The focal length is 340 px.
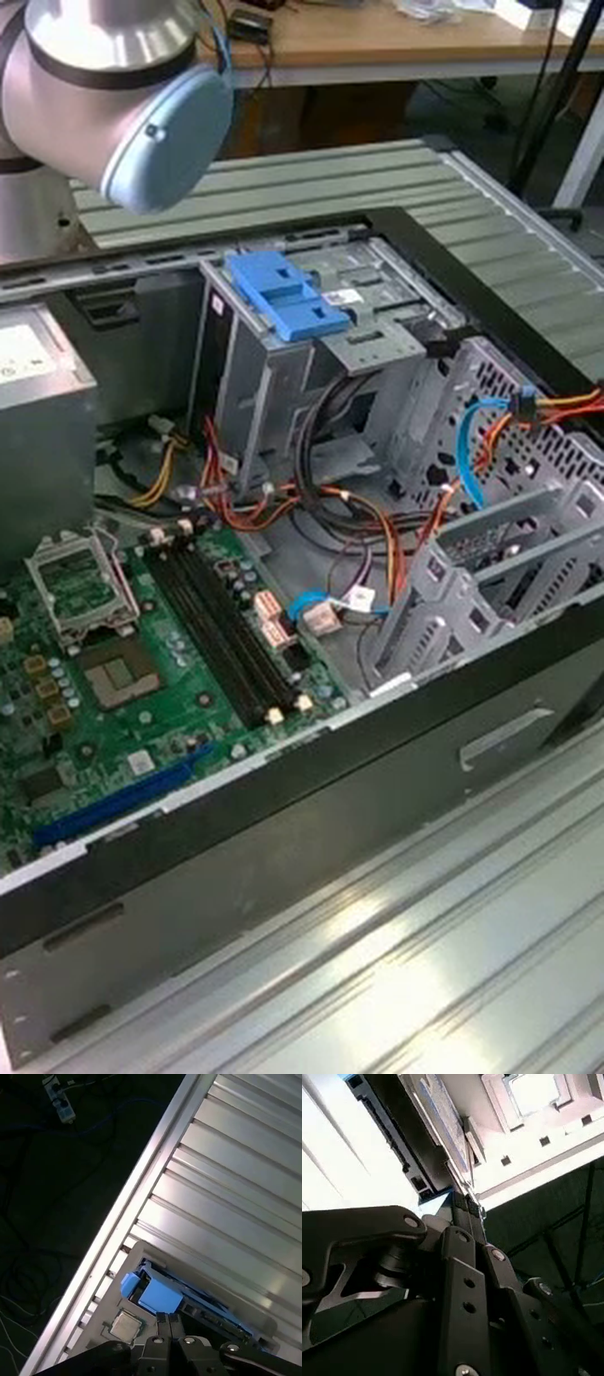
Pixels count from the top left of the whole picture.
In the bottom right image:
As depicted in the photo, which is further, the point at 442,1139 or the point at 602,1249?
the point at 602,1249

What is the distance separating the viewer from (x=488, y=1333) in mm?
79

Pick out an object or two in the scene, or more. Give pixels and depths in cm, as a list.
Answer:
- disk [395,1122]: 15.6 cm
- chip [534,1087]: 27.9 cm
- grey tray [567,1122]: 30.7 cm

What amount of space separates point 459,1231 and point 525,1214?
1.212 meters

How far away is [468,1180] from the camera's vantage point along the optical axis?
0.191 meters

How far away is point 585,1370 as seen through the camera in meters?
0.098

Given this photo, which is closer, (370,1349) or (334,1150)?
(370,1349)

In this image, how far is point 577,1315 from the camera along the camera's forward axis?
4.52 inches

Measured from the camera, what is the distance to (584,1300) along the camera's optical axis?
157.3 cm

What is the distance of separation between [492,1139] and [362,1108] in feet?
0.397

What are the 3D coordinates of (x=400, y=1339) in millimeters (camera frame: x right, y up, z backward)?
(-12, -26, -75)

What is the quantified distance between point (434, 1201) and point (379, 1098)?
55mm

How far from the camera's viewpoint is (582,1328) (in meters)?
0.107

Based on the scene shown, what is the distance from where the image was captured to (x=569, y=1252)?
1.392 m

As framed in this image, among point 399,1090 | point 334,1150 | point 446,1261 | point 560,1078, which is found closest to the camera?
point 446,1261

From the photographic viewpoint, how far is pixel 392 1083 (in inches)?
5.76

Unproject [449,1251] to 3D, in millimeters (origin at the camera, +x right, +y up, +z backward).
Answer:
(-1, -9, -110)

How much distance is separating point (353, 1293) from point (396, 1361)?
40 mm
